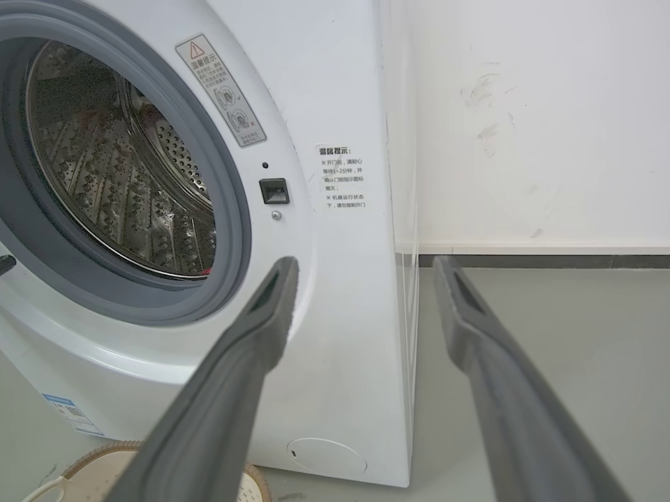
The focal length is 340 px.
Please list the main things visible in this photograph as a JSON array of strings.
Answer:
["washing machine", "metal drum", "printed labels", "white wall", "grey floor", "basket", "gripper fingers"]
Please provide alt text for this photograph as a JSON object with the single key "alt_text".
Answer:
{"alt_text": "A white front-loading washing machine with its door open stands on a grey floor beside a scuffed white wall, with two grey gripper fingers in the foreground."}
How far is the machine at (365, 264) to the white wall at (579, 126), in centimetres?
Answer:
Estimated: 69.6 centimeters.
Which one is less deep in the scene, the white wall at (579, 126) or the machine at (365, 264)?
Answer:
Going with the machine.
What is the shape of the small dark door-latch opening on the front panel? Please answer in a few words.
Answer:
Roughly square
